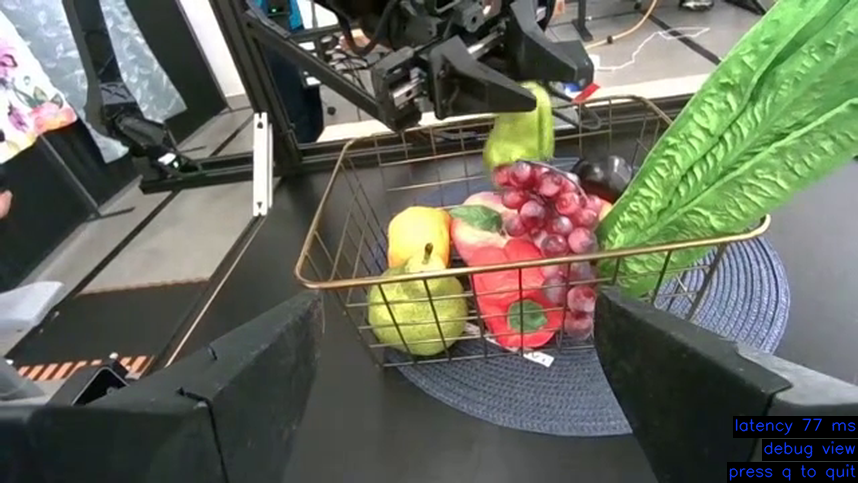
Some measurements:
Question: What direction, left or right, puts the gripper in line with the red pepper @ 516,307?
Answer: Right.

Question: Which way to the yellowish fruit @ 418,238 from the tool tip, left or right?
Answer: Left.

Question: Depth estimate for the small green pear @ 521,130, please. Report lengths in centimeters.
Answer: 32.6cm.

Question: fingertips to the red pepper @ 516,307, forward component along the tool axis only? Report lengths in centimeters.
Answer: 18.2cm.

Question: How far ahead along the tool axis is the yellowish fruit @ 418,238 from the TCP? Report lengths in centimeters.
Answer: 22.0cm.

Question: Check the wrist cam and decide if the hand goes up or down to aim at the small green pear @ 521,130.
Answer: Up.

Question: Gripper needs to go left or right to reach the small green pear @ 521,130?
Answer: Right.

